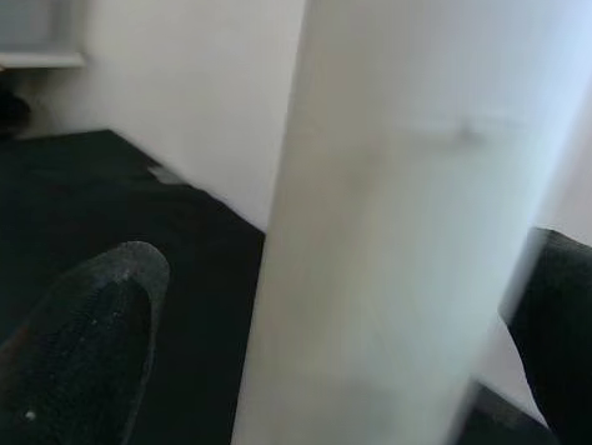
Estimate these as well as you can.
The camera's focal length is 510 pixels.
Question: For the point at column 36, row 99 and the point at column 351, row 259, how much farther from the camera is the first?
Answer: About 0.754 m

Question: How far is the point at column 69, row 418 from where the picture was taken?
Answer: About 0.063 m

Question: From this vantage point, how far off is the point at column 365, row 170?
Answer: About 0.066 m

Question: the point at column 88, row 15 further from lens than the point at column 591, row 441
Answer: Yes

